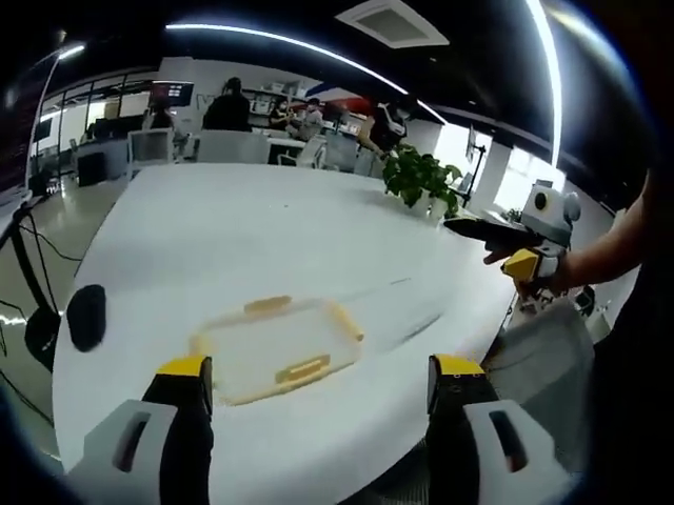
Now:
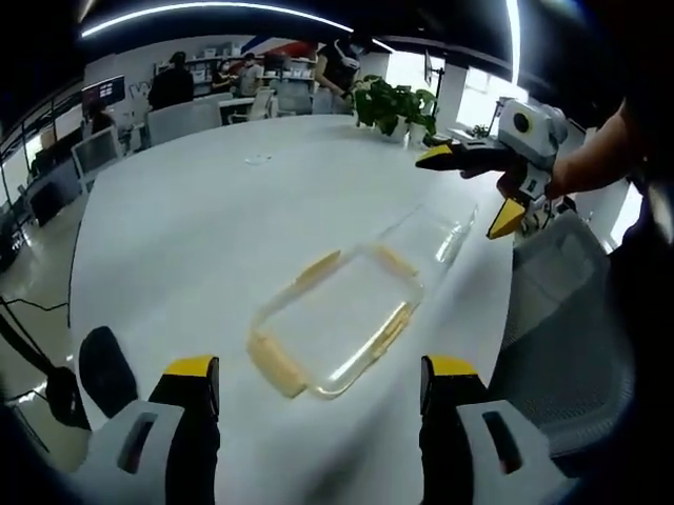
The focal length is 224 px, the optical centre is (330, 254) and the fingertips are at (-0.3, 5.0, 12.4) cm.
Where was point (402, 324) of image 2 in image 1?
[319, 373]
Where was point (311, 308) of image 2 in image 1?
[249, 334]
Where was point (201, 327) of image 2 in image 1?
[164, 318]
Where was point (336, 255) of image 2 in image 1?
[286, 299]
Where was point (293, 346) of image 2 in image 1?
[220, 355]
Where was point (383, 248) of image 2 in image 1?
[339, 308]
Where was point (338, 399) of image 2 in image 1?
[234, 406]
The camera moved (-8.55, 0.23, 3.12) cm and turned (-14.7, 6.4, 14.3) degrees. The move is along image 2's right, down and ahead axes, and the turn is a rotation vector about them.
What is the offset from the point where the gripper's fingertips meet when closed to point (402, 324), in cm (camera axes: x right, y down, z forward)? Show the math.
Match in image 1: (319, 373)
Lens distortion: small
Corrected for the turn = (319, 373) rotated by (14.7, -6.4, -14.3) degrees = (317, 310)
Disparity in x = 317 - 402 = -85 px
Pixels from centre = 317 - 330 = -13 px
Depth = (focal length * move right - pixels from centre * move ahead) / disparity = (224 * (-8.55) - (-13) * 3.12) / (-85) = (-1915.2 - (-40.56)) / (-85) = -1874.64 / (-85) = 22.1 cm
Right of the camera: about 7.7 cm
Down from the camera: about 7.4 cm
From the fingertips = (right, down, depth) - fingertips = (7.7, 7.4, 22.1) - (-0.3, 5.0, 12.4) = (8.0, 2.4, 9.7) cm
Would closing now pinch that exact spot? no
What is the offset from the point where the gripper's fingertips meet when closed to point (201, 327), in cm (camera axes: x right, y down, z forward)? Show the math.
Match in image 1: (164, 318)
Lens distortion: too large to triangulate
Depth by eye: about 18.3 cm
Right of the camera: about -12.5 cm
Down from the camera: about 7.1 cm
From the fingertips = (right, down, depth) - fingertips = (-12.5, 7.1, 18.3) - (-0.3, 5.0, 12.4) = (-12.2, 2.1, 5.9) cm
Would closing now pinch that exact spot? no
